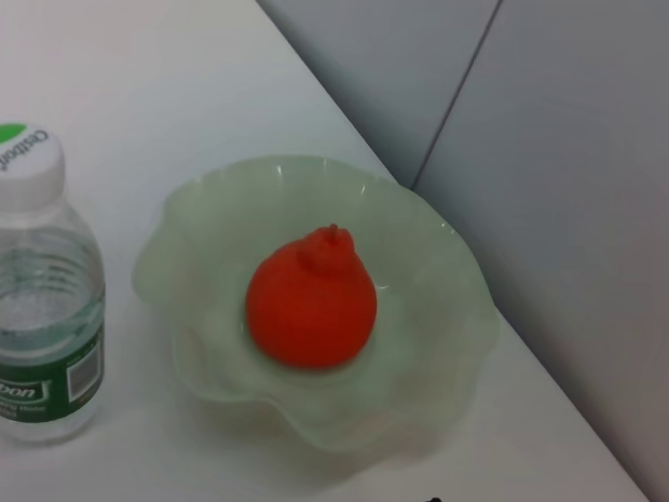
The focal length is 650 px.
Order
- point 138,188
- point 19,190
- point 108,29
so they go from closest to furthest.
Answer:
point 19,190 < point 138,188 < point 108,29

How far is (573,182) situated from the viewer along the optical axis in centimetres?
43.8

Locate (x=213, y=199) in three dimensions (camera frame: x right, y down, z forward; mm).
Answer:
(-78, -33, 423)

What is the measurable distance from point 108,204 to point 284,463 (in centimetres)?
22.1

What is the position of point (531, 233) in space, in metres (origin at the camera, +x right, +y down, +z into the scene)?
(0.143, -0.013, 0.473)

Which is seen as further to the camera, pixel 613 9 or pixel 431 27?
pixel 431 27

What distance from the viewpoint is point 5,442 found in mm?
334

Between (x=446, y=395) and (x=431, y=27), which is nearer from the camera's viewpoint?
(x=446, y=395)

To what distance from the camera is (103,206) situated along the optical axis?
0.458 meters

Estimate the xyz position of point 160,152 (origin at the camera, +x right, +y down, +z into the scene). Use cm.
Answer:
(-13.5, -7.6, 51.0)

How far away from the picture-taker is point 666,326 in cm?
39.7

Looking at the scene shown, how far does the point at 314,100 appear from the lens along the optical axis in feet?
1.993

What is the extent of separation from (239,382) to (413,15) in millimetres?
321

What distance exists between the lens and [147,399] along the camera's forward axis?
1.219 feet

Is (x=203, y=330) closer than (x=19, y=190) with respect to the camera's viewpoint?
No

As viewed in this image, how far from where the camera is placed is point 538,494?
395 mm

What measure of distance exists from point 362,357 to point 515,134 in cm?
19.5

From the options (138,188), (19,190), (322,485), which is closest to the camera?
(19,190)

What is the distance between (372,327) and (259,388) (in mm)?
82

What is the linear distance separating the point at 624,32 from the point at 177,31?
1.327ft

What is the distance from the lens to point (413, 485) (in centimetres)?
37.7

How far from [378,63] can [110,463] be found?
39.0cm

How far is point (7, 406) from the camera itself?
1.015 feet
